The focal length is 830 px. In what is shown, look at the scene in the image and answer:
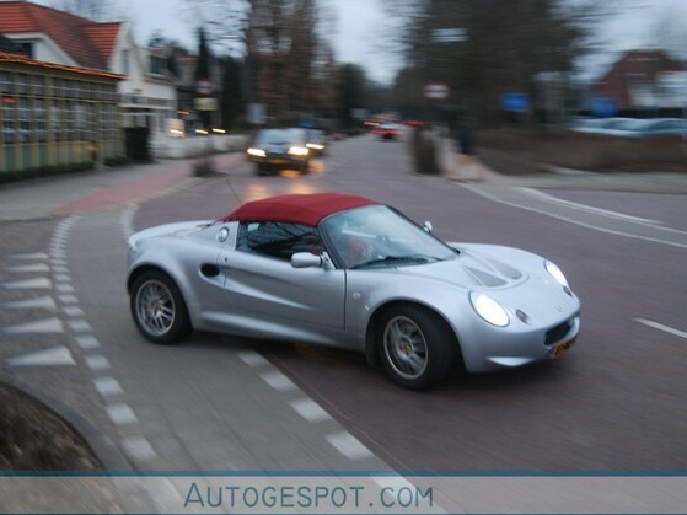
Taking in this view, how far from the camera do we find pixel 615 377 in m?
6.06

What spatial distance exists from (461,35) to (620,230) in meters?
21.8

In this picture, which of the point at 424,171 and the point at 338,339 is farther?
the point at 424,171

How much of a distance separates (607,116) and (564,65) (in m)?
34.7

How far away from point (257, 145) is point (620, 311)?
21.6 m

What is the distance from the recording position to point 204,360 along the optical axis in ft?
21.9

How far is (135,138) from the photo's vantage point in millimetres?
34188

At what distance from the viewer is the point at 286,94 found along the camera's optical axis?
4849cm

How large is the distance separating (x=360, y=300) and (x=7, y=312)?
4.31m

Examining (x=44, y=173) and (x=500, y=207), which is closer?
(x=500, y=207)

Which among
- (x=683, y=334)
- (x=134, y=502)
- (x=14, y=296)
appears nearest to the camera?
(x=134, y=502)

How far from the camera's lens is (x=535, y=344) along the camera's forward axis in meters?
5.64

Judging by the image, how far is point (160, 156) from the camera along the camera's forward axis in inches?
1515

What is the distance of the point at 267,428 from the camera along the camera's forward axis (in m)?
5.19

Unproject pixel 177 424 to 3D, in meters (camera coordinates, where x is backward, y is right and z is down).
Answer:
(-5.27, -1.06, 1.07)

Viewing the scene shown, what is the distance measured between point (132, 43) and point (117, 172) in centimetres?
2113

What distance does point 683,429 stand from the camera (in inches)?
198

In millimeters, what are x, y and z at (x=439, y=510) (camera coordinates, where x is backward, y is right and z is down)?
(-4038, 466, 1233)

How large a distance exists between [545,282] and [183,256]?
2.96 m

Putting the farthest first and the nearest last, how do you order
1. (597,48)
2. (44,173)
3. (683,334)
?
(597,48)
(44,173)
(683,334)

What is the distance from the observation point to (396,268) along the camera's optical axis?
6096 millimetres

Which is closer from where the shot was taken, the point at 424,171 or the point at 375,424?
the point at 375,424

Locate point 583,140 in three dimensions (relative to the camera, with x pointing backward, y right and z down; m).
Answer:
(-33.98, 9.81, -4.78)
